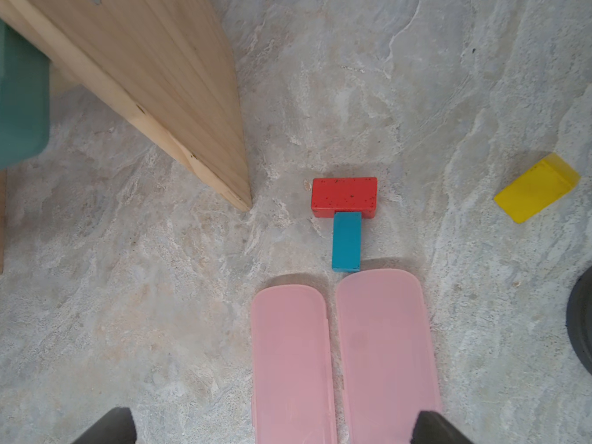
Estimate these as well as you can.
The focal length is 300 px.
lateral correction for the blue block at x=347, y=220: Right.
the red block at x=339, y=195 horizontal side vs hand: Right.
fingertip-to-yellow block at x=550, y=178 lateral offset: Right by 214mm.
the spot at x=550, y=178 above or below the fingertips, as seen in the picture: Above.
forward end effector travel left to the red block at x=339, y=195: 206mm.
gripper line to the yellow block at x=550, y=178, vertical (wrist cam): Up by 32mm.
